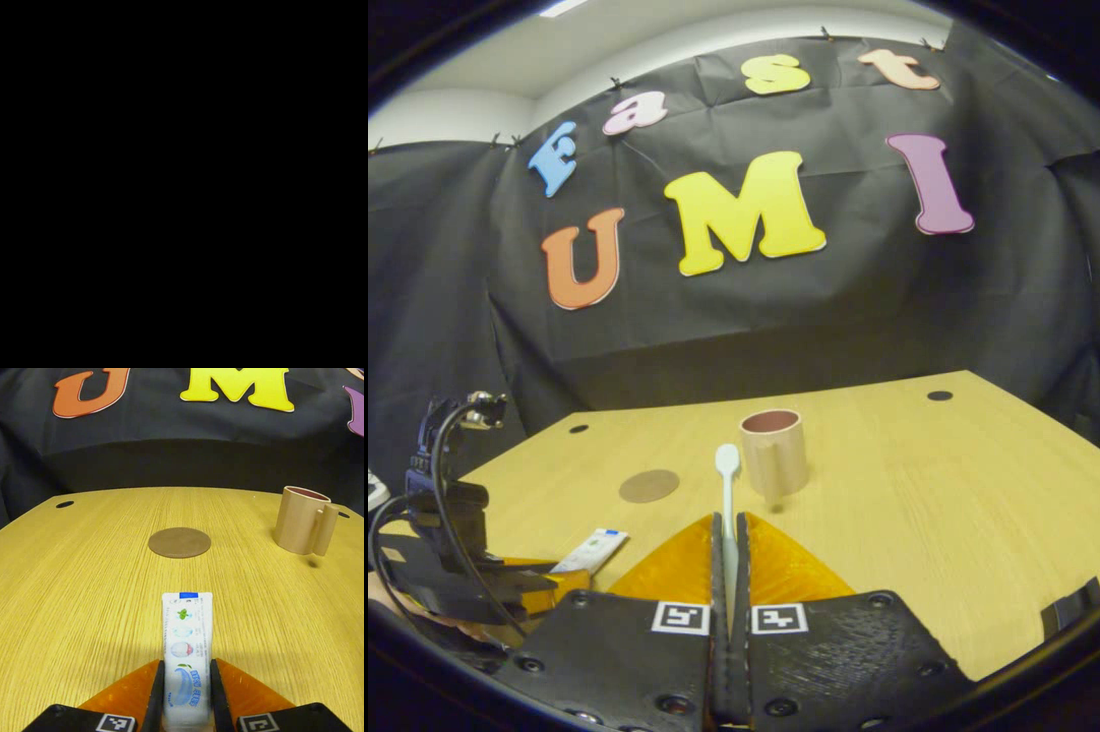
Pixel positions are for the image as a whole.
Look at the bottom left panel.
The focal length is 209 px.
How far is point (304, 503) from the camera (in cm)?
23.3
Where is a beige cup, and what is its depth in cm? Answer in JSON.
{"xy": [302, 528], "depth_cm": 25.6}
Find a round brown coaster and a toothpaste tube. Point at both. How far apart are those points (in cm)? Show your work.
Round brown coaster: at (179, 542), depth ≈ 29.5 cm
Toothpaste tube: at (187, 652), depth ≈ 12.6 cm
Difference across the image ≈ 11.2 cm
Depth difference = 29.5 - 12.6 = 16.9 cm
Distance = √(difference across the image² + depth difference²) = √(11.2² + 16.9²) = 20.3 cm
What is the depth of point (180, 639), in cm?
13.1
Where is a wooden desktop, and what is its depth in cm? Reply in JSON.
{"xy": [48, 600], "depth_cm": 19.3}
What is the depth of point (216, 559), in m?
0.265
